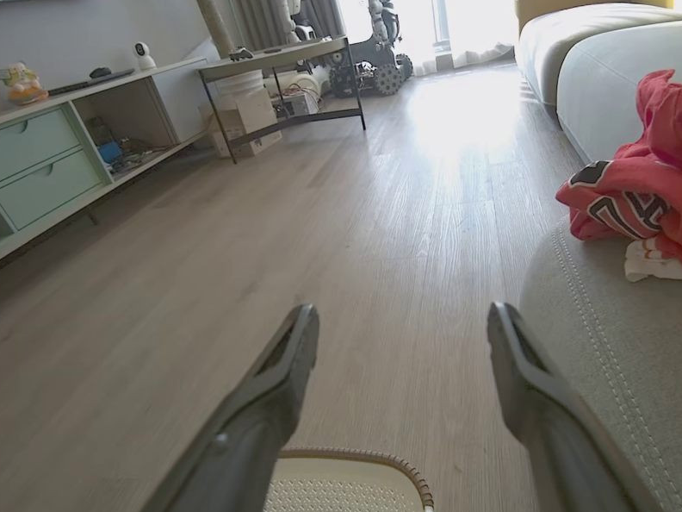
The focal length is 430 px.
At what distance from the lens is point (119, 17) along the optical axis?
246.8 cm

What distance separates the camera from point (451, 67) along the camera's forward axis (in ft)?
11.741

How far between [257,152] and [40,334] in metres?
1.478

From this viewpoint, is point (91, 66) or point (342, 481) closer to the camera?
point (342, 481)

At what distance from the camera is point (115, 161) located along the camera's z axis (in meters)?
2.093

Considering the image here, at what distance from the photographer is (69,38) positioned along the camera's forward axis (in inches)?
85.77

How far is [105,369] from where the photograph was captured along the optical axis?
1.059 metres

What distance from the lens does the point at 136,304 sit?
4.259 feet

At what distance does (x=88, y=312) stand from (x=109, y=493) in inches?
28.23

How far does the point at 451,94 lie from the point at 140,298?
221.8 centimetres

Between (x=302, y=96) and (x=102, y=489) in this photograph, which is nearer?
(x=102, y=489)

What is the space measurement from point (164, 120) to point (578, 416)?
2.418 metres

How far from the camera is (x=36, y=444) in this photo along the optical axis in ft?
2.955

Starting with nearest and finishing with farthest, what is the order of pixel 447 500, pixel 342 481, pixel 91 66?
pixel 342 481 < pixel 447 500 < pixel 91 66

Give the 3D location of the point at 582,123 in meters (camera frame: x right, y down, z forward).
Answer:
(0.682, -0.374, 1.131)

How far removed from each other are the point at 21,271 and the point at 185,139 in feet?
3.104

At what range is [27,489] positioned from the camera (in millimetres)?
805

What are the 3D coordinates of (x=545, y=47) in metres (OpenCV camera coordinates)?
(0.830, -0.850, 1.640)

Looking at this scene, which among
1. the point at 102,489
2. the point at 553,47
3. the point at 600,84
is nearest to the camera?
the point at 102,489

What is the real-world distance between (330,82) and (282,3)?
2.318 ft

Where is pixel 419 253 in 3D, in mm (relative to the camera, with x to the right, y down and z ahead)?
(208, -4, 1119)

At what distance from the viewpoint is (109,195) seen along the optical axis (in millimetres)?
2403
